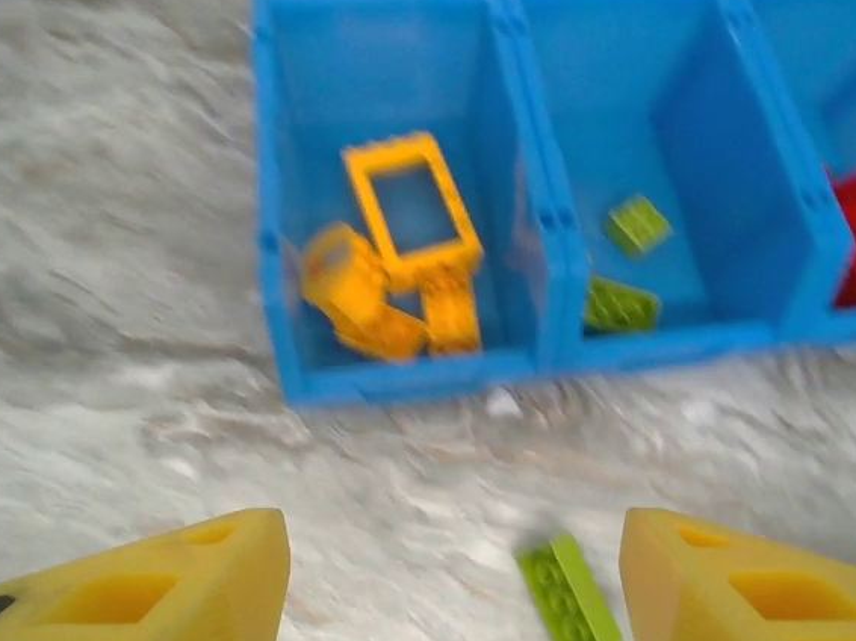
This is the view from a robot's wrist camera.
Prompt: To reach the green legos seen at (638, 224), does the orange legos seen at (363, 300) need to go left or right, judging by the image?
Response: right

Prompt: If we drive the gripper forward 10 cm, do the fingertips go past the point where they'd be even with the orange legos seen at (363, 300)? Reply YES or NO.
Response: NO

